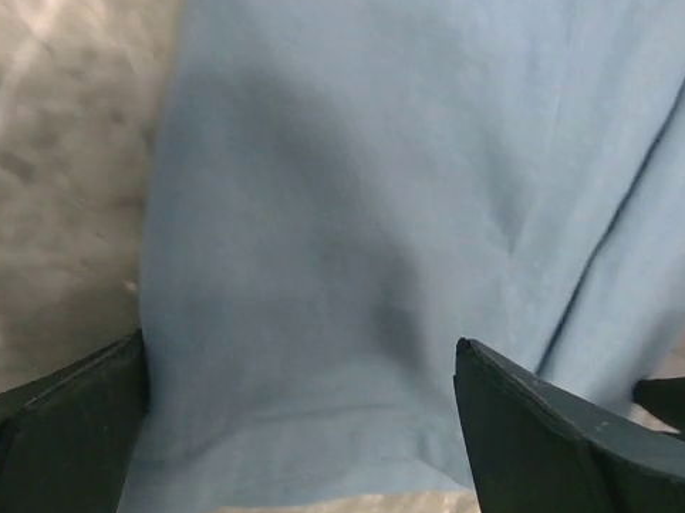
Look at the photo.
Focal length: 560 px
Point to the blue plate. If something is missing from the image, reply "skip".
skip
Is the blue cloth at (410, 193) sitting left or right of the fingertips? If something is missing from the image, reply "skip".
right
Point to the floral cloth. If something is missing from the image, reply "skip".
skip
